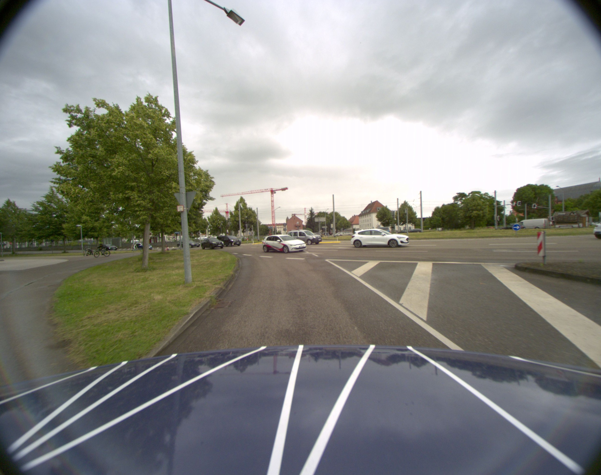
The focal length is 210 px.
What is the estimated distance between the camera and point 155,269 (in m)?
12.0

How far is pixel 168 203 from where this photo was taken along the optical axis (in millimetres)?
10694

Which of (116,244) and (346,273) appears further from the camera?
(116,244)

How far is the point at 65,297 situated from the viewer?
21.6 ft

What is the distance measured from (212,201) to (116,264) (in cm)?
926

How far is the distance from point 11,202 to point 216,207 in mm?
45779

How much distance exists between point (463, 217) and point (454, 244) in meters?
67.0

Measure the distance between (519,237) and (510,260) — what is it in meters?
13.9

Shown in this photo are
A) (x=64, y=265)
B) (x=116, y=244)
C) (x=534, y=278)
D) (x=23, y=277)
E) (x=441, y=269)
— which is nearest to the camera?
(x=534, y=278)

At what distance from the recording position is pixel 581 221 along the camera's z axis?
41538mm

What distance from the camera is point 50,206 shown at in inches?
1652

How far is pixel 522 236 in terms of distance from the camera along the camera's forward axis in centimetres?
1859

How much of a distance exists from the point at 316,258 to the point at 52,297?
11.0m

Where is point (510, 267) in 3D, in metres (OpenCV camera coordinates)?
(7.39, 0.99, 7.48)

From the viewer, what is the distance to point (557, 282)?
17.4 ft

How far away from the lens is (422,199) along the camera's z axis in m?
42.4

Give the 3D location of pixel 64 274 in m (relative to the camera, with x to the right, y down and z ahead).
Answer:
(-13.74, 1.98, 12.24)

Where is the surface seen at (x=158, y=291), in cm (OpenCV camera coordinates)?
(-454, 165, 670)

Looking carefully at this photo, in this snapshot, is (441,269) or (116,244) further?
(116,244)

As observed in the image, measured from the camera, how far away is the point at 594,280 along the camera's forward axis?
4829mm

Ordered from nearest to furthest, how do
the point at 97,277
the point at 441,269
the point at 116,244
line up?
1. the point at 441,269
2. the point at 97,277
3. the point at 116,244

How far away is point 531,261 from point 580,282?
14.7 ft
